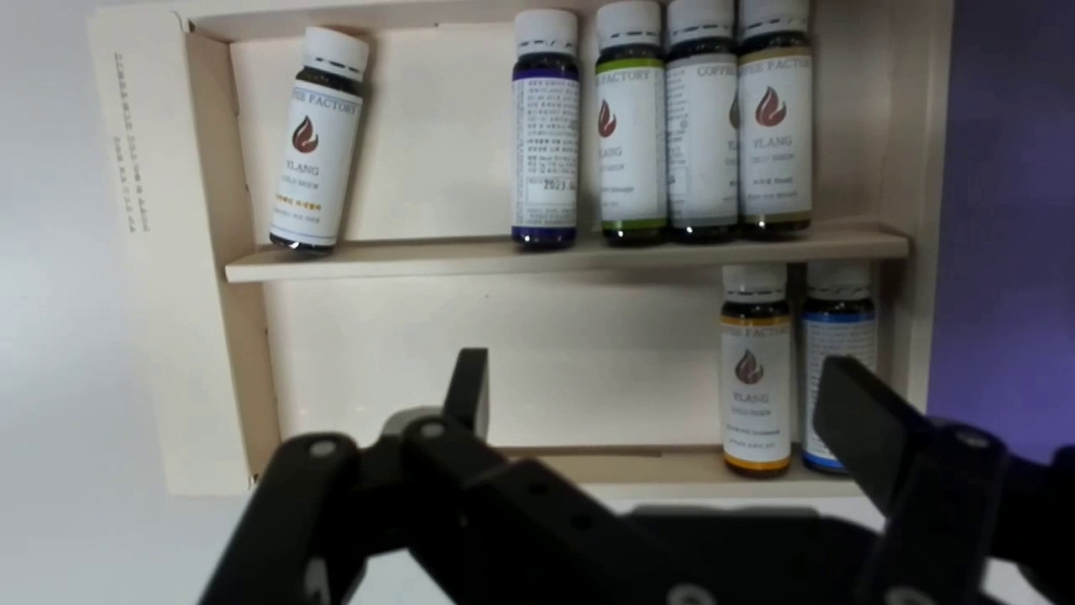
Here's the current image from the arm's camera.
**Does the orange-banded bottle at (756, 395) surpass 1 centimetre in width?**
Yes

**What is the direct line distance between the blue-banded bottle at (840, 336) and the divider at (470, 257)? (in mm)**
approx 132 millimetres

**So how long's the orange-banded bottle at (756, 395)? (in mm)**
Estimated 77 millimetres.

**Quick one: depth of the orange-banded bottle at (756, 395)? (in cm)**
Close to 22.0 centimetres.

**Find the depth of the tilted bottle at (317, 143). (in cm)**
About 21.7 centimetres from the camera.

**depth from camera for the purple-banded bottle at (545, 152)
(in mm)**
211 millimetres or so.

